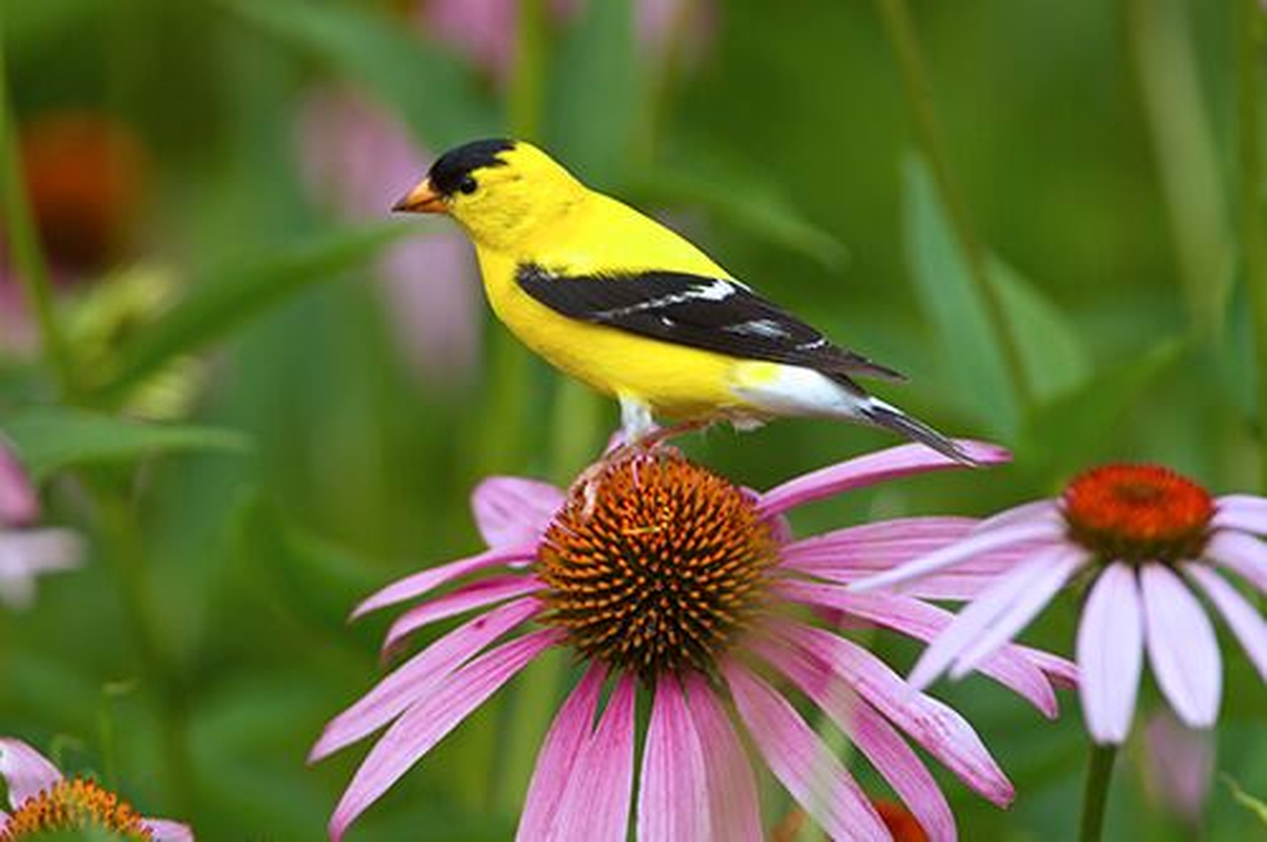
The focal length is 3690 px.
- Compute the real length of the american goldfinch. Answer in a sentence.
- The estimate for the length of the american goldfinch is 114 mm.
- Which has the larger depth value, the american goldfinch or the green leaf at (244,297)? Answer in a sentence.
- Out of the american goldfinch and the green leaf at (244,297), the one further from the camera is the green leaf.
